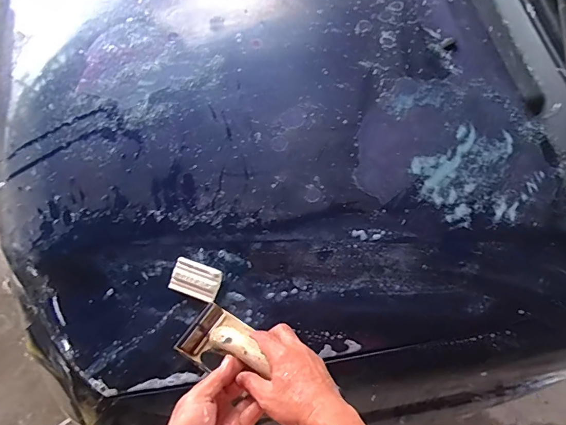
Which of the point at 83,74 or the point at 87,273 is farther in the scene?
the point at 83,74

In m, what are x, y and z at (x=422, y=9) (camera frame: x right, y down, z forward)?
(0.263, -0.383, 0.732)

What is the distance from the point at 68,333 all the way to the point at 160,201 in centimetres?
28.6

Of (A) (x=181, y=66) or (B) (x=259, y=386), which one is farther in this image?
(A) (x=181, y=66)

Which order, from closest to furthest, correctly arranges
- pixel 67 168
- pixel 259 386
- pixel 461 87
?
pixel 259 386
pixel 461 87
pixel 67 168

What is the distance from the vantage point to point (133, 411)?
2.245 feet

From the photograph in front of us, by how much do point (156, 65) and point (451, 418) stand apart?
5.834 feet

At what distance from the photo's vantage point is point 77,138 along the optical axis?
2.552 ft

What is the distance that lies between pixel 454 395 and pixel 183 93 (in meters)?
0.755

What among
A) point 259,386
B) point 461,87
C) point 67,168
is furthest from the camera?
point 67,168

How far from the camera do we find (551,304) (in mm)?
579

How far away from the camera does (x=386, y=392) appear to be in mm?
668

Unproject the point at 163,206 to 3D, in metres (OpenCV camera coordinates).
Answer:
(-0.206, -0.011, 0.698)

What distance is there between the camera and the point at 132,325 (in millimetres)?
687

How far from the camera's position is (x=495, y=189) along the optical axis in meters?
0.619

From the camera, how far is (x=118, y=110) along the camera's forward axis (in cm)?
76.8

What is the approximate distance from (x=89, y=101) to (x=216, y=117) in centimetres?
28.0

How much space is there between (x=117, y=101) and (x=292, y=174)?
37.8cm

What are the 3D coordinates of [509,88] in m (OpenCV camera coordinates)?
(0.392, -0.215, 0.666)

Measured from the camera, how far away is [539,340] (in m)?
0.596

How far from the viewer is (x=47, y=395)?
6.371ft

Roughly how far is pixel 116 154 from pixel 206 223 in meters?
0.227

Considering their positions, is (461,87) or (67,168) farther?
(67,168)
